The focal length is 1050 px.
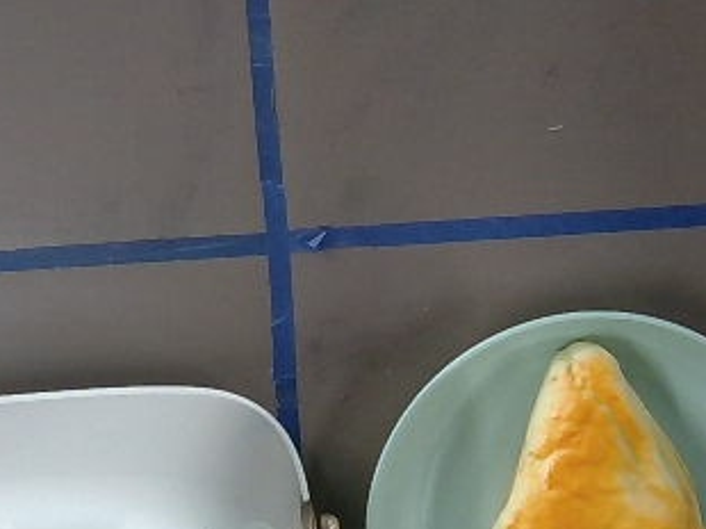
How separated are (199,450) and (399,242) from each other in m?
0.14

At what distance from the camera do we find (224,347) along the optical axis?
1.570ft

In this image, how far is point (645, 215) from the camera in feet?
1.56

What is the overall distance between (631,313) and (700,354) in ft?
0.12

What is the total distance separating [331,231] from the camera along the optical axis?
47.4 cm

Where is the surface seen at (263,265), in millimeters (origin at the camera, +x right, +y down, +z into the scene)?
(-40, 1, 475)

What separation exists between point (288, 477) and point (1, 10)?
23.6 cm

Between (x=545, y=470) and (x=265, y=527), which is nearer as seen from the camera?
(x=265, y=527)

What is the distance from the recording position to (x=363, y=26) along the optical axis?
0.46 m

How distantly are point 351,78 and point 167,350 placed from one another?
147 mm

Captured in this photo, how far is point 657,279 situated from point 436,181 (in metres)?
0.11

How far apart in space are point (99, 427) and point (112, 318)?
0.07 meters

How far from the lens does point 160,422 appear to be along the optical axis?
1.378ft

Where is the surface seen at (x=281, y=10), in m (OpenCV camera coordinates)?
(-0.031, -0.110, 0.462)

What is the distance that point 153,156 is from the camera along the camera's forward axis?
1.538 feet

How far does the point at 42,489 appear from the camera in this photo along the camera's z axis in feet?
1.12

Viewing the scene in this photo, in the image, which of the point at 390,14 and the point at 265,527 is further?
the point at 390,14

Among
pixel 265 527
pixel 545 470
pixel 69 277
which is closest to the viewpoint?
pixel 265 527

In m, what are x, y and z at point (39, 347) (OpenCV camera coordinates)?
(-0.142, 0.038, 0.477)

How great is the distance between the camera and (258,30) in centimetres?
46.3

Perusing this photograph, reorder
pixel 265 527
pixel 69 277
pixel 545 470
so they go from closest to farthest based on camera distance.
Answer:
pixel 265 527, pixel 545 470, pixel 69 277

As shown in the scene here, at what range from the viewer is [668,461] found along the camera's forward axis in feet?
1.49

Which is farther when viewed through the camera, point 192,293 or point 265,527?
point 192,293
